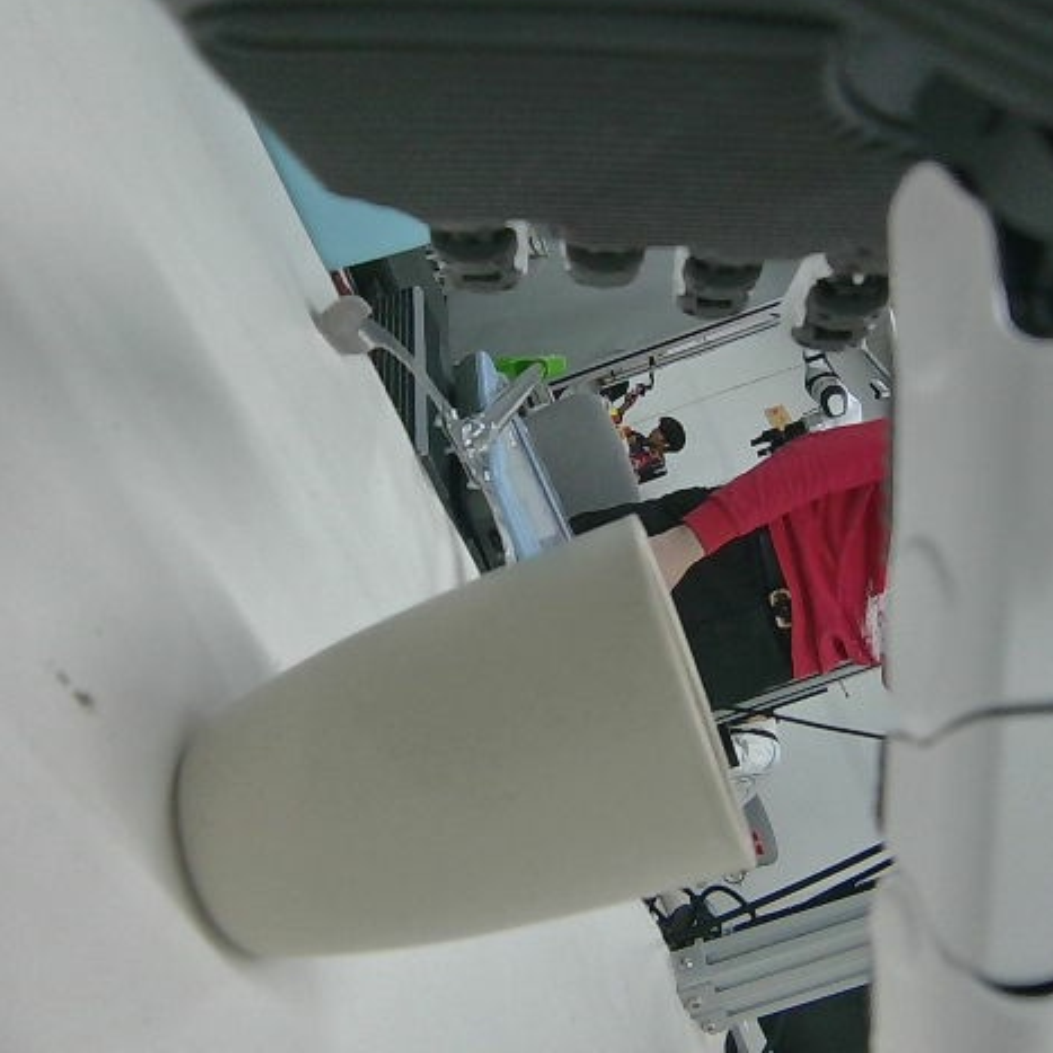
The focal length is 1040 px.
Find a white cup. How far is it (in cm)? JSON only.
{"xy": [499, 758], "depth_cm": 18.9}
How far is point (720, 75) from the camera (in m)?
0.076
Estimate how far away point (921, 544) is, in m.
0.085
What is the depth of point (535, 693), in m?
0.189
